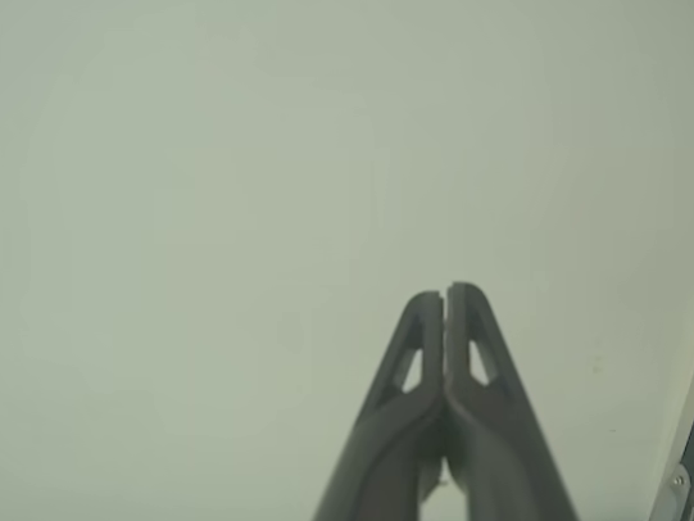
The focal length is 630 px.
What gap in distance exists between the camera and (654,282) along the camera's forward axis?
750 millimetres

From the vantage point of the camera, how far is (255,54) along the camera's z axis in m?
0.626

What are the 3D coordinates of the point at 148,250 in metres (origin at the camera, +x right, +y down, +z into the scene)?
(-0.216, -0.011, 0.733)

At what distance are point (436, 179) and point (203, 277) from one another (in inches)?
11.33

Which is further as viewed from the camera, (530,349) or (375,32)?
(530,349)

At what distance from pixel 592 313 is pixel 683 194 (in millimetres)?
186

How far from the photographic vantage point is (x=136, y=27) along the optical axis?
617mm

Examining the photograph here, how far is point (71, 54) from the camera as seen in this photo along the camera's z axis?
2.064 ft

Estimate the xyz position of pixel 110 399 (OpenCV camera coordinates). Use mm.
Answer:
(-290, 172, 834)

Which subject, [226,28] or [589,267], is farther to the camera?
[589,267]

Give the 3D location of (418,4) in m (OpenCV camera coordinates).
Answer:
(0.068, -0.247, 0.599)

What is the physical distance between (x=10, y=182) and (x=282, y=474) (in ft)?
1.628

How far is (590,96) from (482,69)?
4.81 inches

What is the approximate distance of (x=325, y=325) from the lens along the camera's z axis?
780 mm

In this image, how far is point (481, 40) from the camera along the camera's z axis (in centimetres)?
61.4

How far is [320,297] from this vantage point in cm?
76.0

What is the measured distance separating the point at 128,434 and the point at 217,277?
26.8 centimetres

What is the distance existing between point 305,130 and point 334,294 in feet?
0.659

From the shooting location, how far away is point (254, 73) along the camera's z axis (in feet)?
2.085

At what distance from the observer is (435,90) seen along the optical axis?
2.094 feet
